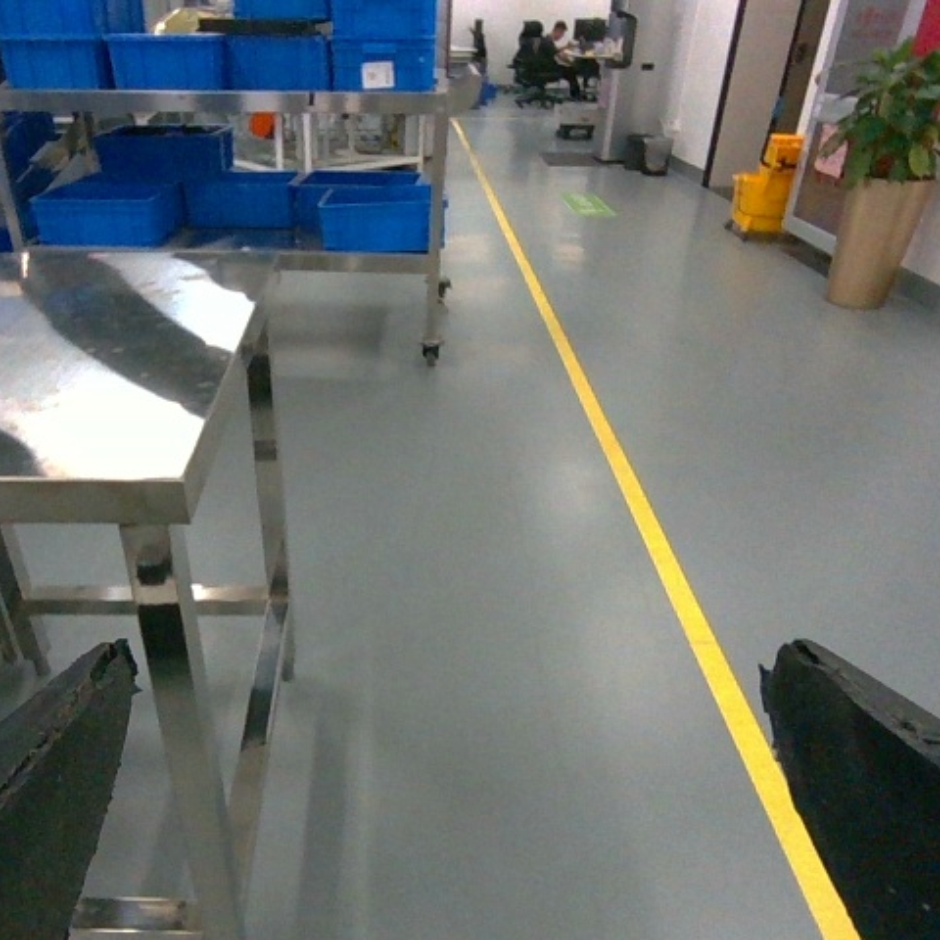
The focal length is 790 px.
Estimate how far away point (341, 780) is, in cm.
127.4
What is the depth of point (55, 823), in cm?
7.9
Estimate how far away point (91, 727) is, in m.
0.09
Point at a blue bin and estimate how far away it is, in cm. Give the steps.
Position in the image: (204, 49)
Endpoints: (112, 61), (224, 61)
Apparent span = 224 − 112 = 112 px
Physical span ≈ 34.5 cm
Depth = focal length × physical span / apparent span = 790 × 34.5 / 112 = 243.3 cm
